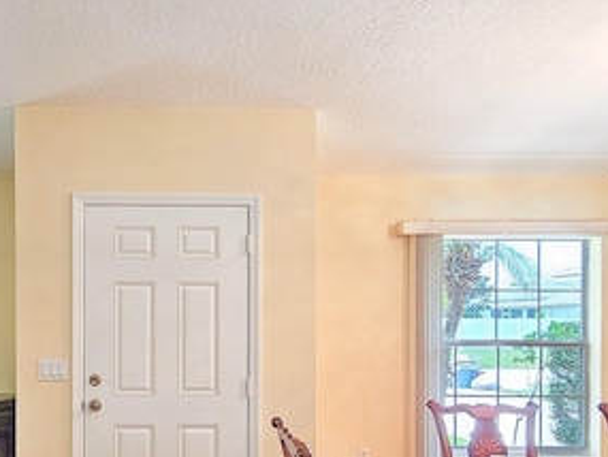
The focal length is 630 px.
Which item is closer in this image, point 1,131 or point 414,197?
point 1,131

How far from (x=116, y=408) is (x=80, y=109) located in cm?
164

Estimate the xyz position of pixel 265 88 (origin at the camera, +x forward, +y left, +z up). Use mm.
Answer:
(3327, 222, 689)

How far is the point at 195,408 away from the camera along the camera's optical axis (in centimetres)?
329

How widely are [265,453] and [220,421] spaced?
0.30 meters

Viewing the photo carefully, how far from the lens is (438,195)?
511 cm

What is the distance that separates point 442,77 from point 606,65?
693 mm

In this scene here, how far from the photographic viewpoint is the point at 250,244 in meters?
3.47

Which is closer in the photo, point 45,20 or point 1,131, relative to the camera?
point 45,20

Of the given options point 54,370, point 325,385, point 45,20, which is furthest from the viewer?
point 325,385

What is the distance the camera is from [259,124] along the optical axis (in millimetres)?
3584

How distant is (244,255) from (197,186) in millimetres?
455

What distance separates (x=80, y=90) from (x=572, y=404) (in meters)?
4.29

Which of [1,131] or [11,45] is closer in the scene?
[11,45]

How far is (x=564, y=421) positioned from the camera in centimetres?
515

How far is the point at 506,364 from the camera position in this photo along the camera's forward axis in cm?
515

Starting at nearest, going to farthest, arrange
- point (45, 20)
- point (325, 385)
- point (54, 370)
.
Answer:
point (45, 20), point (54, 370), point (325, 385)

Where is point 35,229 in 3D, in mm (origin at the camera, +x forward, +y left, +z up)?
(3211, 1456, 2)

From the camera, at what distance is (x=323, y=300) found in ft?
15.8

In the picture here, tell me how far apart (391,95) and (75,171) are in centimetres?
171

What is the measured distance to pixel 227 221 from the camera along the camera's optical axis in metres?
3.47

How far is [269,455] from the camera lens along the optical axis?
334 centimetres

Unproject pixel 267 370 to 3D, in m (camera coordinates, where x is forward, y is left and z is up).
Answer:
(3.39, 0.21, -0.78)
